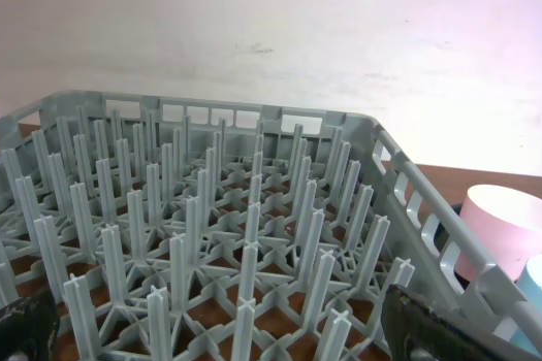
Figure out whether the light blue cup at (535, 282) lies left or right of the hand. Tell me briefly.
Should be right.
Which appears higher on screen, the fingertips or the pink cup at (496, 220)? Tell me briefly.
The pink cup at (496, 220) is higher in the shot.
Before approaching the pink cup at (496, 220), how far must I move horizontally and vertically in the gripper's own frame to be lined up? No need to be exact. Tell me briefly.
The gripper should go 10 in right and 3 in down.
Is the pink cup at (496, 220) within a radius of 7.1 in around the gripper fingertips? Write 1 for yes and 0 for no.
0
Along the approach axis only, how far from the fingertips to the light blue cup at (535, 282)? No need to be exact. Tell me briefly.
Something like 4 in.
